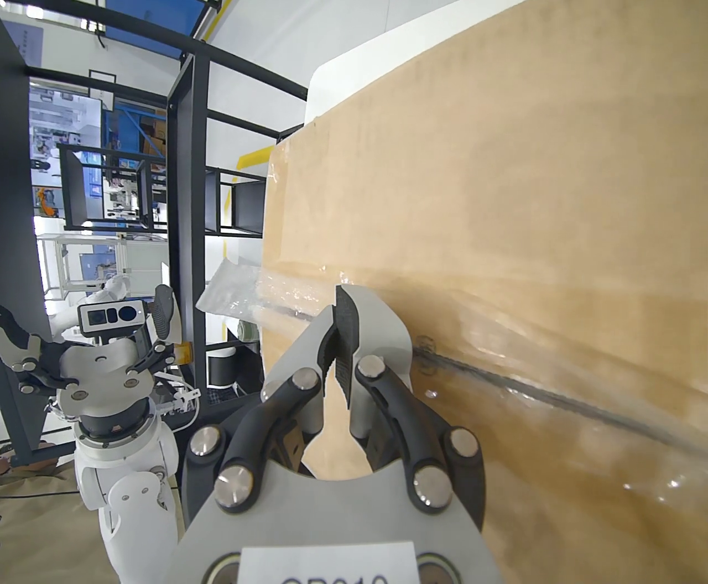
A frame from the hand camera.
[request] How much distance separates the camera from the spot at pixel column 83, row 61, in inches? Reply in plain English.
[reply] From the viewpoint of this photo, the spot at pixel column 83, row 61 is 87.9 inches away.
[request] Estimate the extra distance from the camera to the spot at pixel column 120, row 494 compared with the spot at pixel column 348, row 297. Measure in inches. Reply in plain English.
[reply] The spot at pixel column 120, row 494 sits deeper in the scene than the spot at pixel column 348, row 297, by 6.5 inches.
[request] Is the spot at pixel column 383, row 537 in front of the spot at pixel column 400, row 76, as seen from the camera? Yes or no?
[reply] Yes
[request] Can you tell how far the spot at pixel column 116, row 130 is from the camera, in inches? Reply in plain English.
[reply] The camera sees the spot at pixel column 116, row 130 at a depth of 97.2 inches.
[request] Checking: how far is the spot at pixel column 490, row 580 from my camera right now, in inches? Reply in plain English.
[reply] The spot at pixel column 490, row 580 sits 1.7 inches from the camera.
